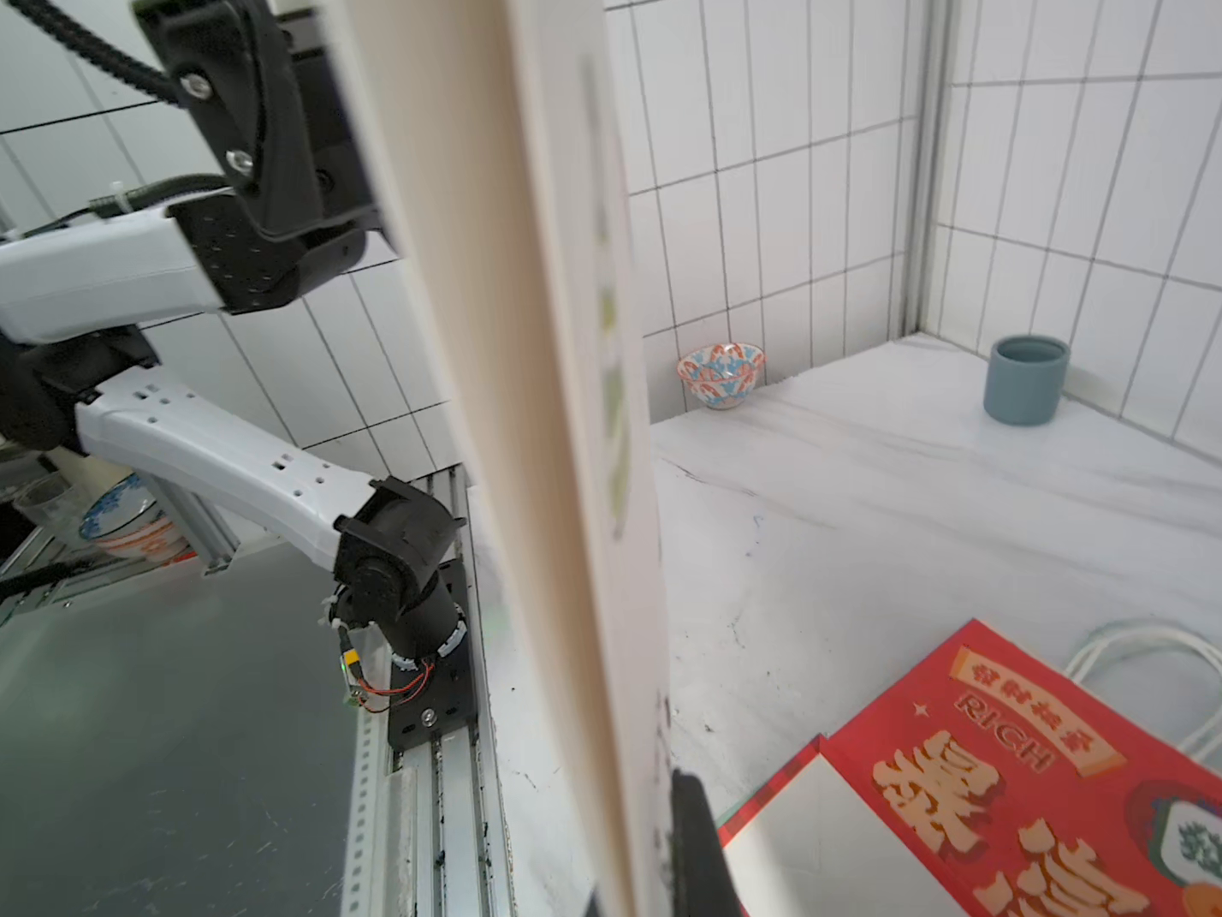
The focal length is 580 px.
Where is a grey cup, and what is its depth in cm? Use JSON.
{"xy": [1029, 359], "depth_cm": 64.5}
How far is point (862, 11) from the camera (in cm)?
67.4
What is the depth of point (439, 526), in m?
0.470
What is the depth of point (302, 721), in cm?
49.0
